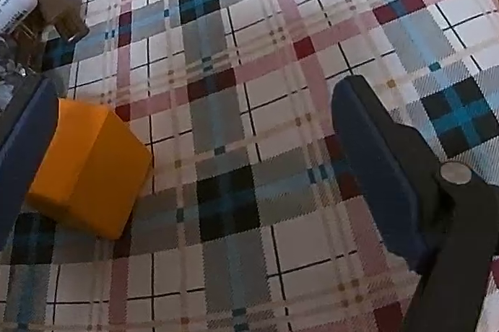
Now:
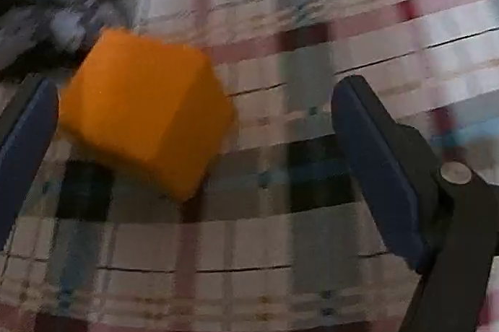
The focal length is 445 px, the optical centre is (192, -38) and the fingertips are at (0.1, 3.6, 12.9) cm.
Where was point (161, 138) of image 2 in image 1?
[93, 187]
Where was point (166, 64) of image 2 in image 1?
[94, 122]
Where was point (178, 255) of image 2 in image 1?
[111, 286]
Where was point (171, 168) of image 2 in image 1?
[102, 212]
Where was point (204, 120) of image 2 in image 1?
[127, 168]
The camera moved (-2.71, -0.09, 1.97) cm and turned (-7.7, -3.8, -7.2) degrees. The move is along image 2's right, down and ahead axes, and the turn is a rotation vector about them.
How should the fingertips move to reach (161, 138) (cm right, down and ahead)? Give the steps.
Match in image 1: (93, 187)
Lens distortion: too large to triangulate
Depth ~ 11.2 cm
Right of the camera ~ -0.8 cm
Down from the camera ~ 4.7 cm
Offset = (right, down, depth) - fingertips = (-0.8, 4.7, 11.2) - (0.1, 3.6, 12.9) = (-0.9, 1.1, -1.7) cm
Between the fingers? yes
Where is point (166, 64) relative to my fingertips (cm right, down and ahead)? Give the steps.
Match in image 1: (94, 122)
Lens distortion: too large to triangulate
Depth ~ 12.8 cm
Right of the camera = (x - centre x) * depth / focal length = (166 - 192) * 12.8 / 445 = -0.7 cm
Down from the camera = (y - centre y) * depth / focal length = (64 - (-38)) * 12.8 / 445 = 2.9 cm
Offset = (right, down, depth) - fingertips = (-0.7, 2.9, 12.8) - (0.1, 3.6, 12.9) = (-0.8, -0.7, -0.1) cm
Between the fingers? yes
